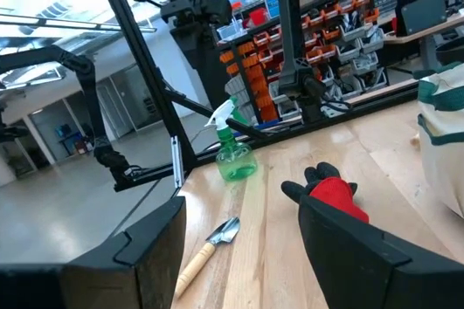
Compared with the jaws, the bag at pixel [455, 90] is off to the right.
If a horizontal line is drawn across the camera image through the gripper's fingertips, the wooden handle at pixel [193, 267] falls below it.
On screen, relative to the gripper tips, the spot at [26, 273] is lower.
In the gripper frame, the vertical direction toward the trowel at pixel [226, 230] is down.
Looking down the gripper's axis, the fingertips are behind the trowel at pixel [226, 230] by 28.7 cm.
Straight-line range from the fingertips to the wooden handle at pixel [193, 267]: 30.7 cm.
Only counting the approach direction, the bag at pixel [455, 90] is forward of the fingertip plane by 15.8 cm.
